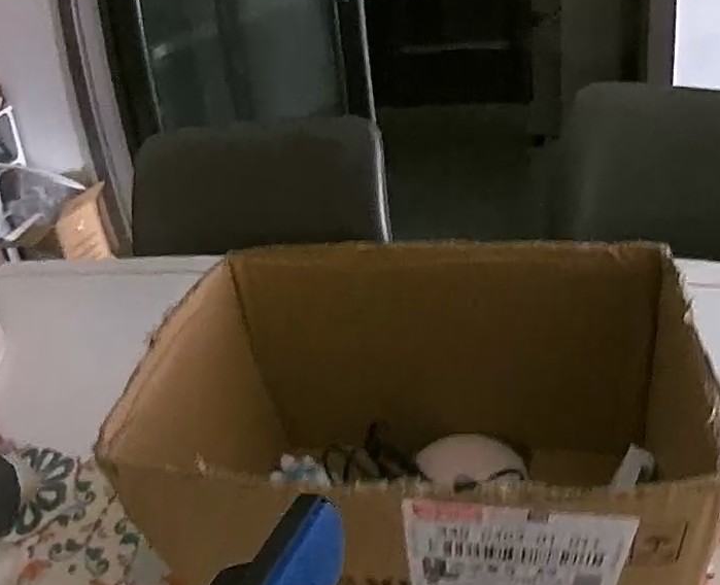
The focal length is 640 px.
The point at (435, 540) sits 0.20 m from the camera.
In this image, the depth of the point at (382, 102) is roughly 3.41 m.
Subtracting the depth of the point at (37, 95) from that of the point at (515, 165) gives 0.90 m.
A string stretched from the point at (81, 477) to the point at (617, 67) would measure 1.45 m.
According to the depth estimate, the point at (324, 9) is 1.47 m from the camera.
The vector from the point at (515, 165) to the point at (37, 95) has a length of 1.92 m.
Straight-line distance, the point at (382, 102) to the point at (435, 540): 3.40 m.
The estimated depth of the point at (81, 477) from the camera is 0.45 m.
